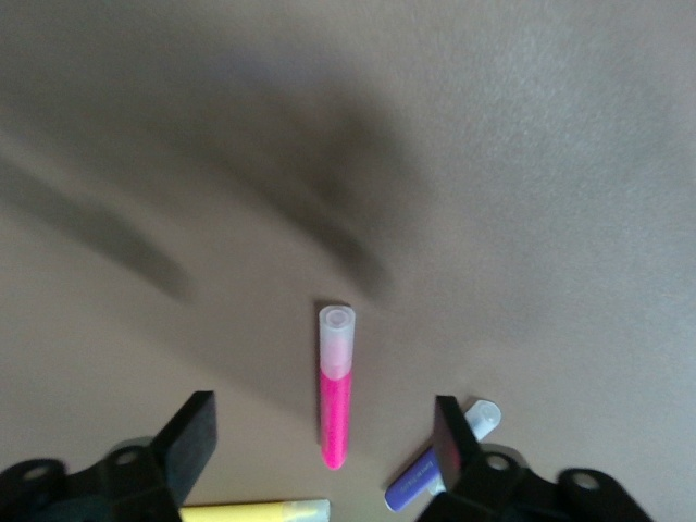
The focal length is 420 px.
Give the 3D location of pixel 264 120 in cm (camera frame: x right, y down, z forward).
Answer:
(-2.6, -4.4, 12.7)

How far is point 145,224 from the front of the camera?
153mm

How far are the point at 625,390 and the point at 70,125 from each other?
268 millimetres

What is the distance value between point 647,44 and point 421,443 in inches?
8.74

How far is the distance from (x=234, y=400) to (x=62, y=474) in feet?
0.410

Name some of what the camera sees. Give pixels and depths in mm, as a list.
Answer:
- pink marker (335, 392): 206 mm

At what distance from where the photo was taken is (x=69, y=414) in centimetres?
24.0

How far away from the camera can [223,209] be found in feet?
0.487

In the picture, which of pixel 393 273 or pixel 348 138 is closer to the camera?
pixel 348 138

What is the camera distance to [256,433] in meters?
0.250

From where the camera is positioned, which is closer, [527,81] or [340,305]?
[527,81]

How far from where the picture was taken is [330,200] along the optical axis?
14.5 cm

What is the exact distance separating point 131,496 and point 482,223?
12.9 centimetres

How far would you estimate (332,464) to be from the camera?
252mm

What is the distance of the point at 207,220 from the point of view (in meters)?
0.151

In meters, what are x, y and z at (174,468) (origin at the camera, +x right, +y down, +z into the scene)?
(-0.050, 0.058, 0.119)

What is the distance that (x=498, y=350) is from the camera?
0.196 m

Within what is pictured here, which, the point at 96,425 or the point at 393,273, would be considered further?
the point at 96,425
